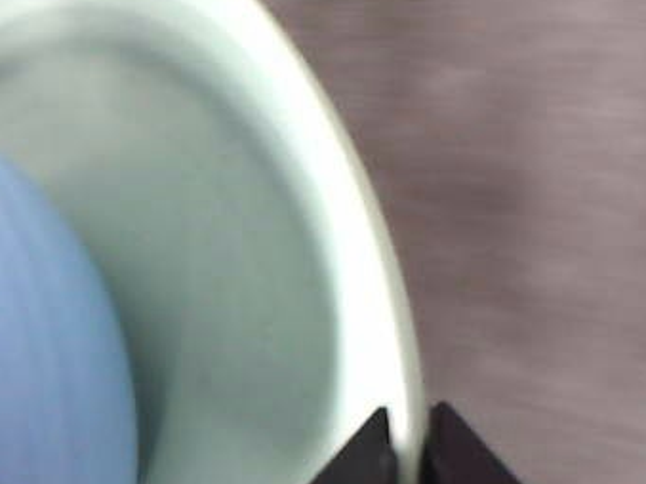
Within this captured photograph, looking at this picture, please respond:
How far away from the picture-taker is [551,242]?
219mm

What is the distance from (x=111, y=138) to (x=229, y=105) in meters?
0.029

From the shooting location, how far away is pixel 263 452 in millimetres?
148

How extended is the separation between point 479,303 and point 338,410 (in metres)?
0.095

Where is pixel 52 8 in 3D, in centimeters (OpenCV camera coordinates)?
(-5.2, -4.6, 17.4)

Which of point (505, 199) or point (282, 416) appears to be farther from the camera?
point (505, 199)

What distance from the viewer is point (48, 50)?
0.178 m

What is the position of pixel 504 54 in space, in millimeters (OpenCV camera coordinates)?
(51, -53, 238)

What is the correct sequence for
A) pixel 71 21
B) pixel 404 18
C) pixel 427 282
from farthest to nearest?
pixel 404 18, pixel 427 282, pixel 71 21

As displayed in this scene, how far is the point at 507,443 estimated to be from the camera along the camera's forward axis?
21.4 centimetres

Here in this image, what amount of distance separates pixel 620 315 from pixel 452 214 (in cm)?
5.5

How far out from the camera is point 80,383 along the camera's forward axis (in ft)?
0.437

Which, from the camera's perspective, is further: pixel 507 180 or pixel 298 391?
pixel 507 180

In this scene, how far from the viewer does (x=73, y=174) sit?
0.176 meters

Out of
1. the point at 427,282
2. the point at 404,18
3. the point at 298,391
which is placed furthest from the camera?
the point at 404,18

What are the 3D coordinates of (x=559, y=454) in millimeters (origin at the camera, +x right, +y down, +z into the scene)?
(58, 52, 207)

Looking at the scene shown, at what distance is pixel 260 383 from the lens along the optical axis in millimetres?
150

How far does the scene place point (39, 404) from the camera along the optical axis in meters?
0.123

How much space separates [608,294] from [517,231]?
0.030 metres

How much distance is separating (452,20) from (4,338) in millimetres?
171

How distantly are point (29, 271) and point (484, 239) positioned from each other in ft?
0.428

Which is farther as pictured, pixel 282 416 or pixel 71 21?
pixel 71 21

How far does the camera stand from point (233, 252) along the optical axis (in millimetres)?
155
